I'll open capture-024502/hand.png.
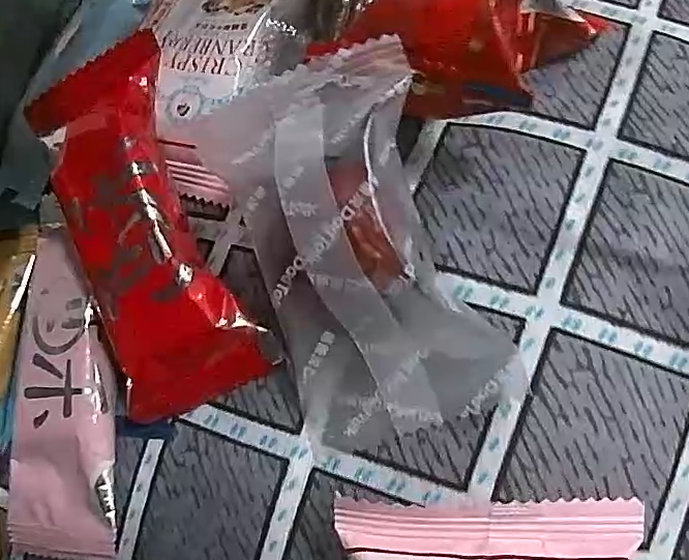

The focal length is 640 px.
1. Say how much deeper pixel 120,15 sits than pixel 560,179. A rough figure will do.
6 centimetres
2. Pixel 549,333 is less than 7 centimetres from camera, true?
No
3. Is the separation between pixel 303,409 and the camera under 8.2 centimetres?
No
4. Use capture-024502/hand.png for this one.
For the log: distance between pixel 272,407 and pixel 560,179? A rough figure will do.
9 centimetres
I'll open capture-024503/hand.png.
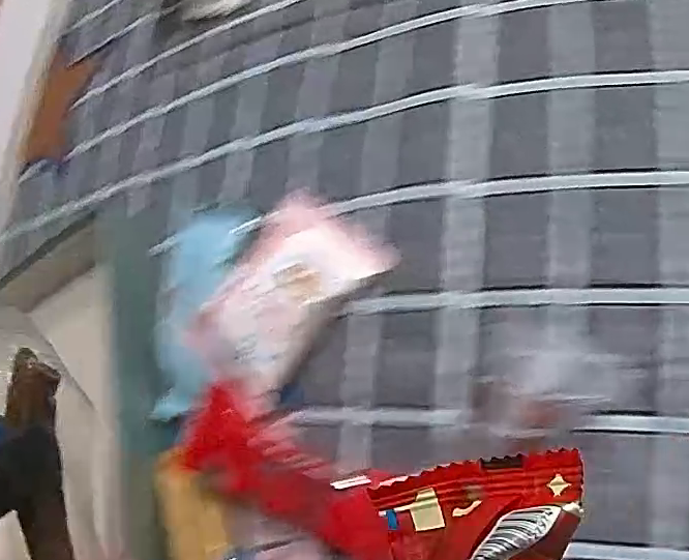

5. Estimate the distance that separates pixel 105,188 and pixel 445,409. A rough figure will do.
29 centimetres
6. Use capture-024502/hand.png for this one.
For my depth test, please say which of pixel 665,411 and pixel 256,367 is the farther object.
Pixel 256,367
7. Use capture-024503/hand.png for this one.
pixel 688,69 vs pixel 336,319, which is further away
Pixel 336,319
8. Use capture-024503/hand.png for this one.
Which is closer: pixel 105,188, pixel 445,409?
Pixel 445,409
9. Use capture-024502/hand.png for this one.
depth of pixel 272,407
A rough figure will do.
16 centimetres
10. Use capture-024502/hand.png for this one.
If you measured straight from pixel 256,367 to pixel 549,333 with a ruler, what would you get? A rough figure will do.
7 centimetres
